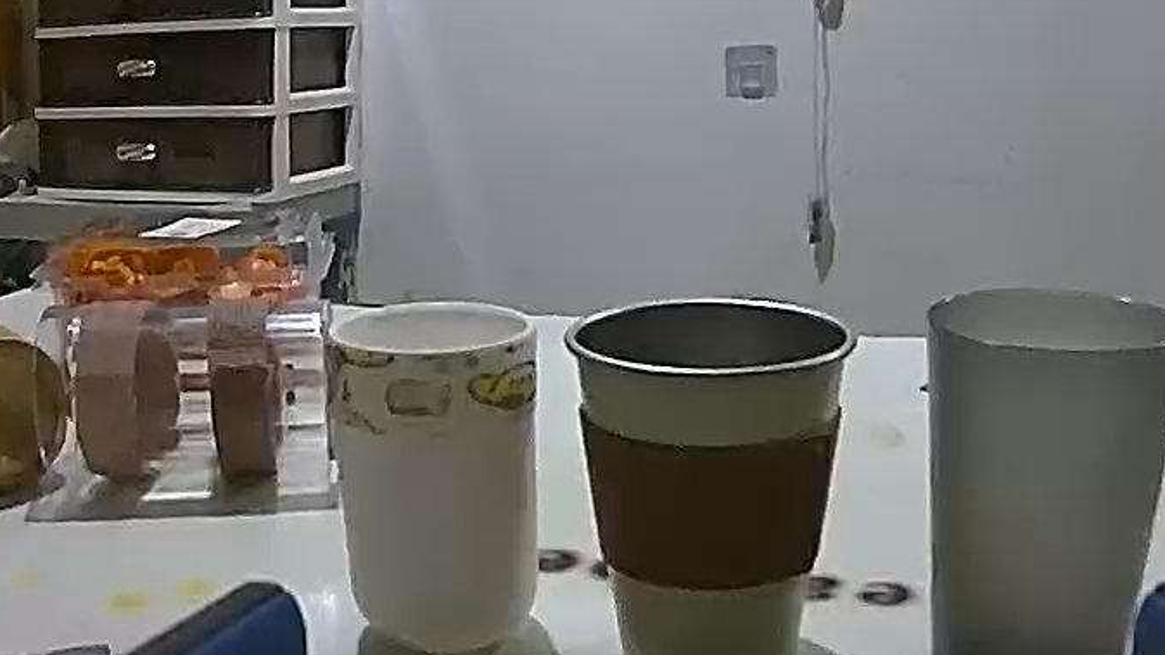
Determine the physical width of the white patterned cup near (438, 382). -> Maybe 2.3 inches.
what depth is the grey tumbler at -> 12.9 inches.
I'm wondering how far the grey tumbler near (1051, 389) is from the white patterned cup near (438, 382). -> It comes to 6.6 inches.
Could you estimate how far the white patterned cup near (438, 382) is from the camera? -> It's roughly 13.9 inches from the lens.
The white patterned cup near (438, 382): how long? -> 4.3 inches, roughly.
